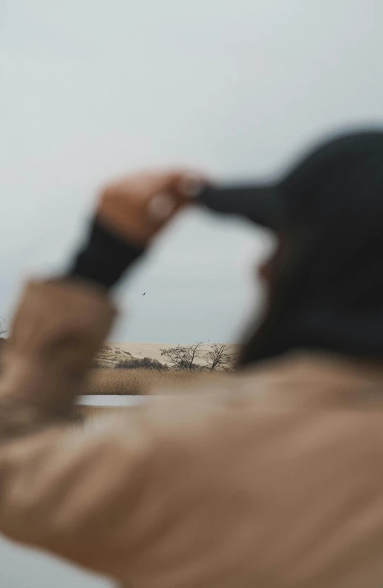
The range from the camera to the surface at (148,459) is 97.5 cm.
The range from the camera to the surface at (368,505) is 101.3 cm.
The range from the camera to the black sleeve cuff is 104.0 cm.
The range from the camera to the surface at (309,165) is 102.5 cm.
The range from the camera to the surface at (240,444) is 98.7 cm.
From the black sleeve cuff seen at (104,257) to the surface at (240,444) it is 27.1 cm.
